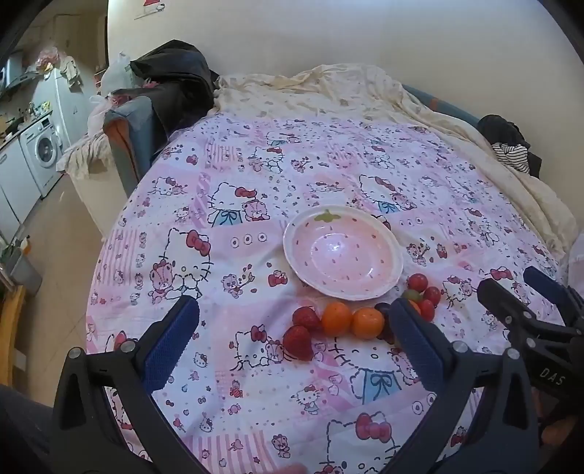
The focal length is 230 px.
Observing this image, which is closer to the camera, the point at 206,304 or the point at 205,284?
the point at 206,304

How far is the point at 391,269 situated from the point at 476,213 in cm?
36.5

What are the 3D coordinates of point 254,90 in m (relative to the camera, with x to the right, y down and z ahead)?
(-0.230, -0.859, 1.135)

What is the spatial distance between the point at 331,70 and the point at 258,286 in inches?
58.61

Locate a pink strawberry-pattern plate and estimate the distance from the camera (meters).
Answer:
(391, 252), 0.362 meters

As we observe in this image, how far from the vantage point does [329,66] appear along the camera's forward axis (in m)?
1.207

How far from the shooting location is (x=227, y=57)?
1.132 metres

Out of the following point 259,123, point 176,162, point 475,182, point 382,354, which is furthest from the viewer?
point 259,123

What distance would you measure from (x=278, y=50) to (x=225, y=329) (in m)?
1.694

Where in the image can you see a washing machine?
(41, 149)

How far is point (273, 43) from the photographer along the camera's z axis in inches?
45.01

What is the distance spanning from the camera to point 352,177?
0.529 metres

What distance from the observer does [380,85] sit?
1.188 m

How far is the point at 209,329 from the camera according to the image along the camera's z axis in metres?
0.240

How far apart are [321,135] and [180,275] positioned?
0.607m

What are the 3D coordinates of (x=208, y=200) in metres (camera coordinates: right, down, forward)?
(-0.161, -0.064, 0.403)

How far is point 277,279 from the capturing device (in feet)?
1.012

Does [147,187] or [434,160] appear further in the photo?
[434,160]

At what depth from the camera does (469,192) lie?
53.1 cm
